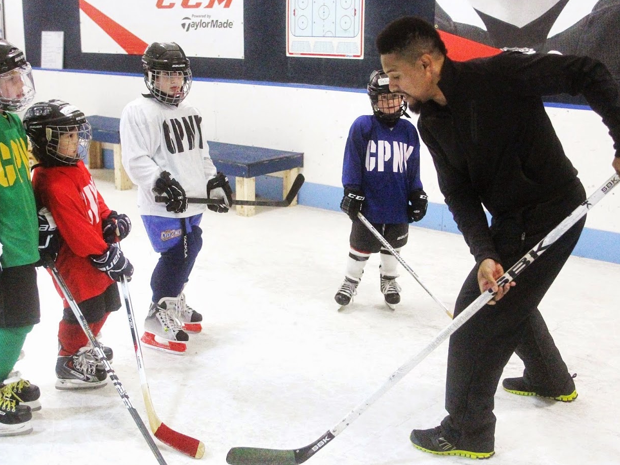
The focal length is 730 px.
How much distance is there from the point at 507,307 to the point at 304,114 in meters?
3.46

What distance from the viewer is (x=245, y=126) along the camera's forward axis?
18.5ft

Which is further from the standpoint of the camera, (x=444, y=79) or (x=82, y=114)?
(x=82, y=114)

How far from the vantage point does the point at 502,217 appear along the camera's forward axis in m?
2.05

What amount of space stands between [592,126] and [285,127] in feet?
7.27

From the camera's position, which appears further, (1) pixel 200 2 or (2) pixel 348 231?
(1) pixel 200 2

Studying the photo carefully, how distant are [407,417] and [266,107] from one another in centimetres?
351

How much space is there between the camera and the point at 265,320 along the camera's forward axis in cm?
322

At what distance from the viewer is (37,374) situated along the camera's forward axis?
267cm

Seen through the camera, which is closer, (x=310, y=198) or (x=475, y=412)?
(x=475, y=412)

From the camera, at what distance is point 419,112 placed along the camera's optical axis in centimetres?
200

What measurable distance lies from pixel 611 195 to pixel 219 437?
2.77 m

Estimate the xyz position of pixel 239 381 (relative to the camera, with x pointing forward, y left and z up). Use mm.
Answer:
(2633, 256, -538)

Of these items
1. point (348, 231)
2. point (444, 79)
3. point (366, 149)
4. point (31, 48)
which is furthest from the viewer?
point (31, 48)

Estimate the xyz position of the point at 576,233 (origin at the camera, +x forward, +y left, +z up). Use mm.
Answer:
(2032, -742, -3)

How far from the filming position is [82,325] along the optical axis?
2.34 meters

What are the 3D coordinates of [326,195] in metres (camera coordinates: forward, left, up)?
(5.26, -0.12, 0.27)

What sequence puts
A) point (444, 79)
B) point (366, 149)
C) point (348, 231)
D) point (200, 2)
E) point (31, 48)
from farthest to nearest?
1. point (31, 48)
2. point (200, 2)
3. point (348, 231)
4. point (366, 149)
5. point (444, 79)

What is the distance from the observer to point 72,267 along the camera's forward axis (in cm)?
240

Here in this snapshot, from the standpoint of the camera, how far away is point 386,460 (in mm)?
2124

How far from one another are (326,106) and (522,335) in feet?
10.5

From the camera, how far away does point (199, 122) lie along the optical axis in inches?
115

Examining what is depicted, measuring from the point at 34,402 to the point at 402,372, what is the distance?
48.8 inches
